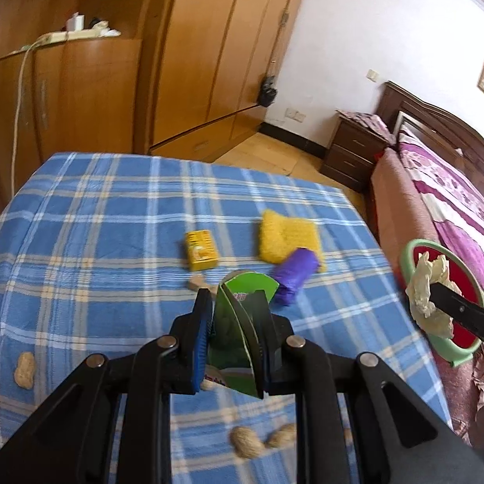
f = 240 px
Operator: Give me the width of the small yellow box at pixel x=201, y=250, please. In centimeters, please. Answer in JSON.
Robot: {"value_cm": 3}
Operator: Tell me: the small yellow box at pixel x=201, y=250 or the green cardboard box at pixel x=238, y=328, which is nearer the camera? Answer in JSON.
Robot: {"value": "green cardboard box"}
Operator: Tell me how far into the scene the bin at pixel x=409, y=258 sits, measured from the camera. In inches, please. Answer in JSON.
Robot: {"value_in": 12}
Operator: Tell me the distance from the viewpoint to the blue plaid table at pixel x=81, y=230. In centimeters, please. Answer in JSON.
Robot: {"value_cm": 23}
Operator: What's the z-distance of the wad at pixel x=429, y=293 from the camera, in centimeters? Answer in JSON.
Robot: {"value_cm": 14}
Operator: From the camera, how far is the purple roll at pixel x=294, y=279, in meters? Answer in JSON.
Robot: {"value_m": 0.22}
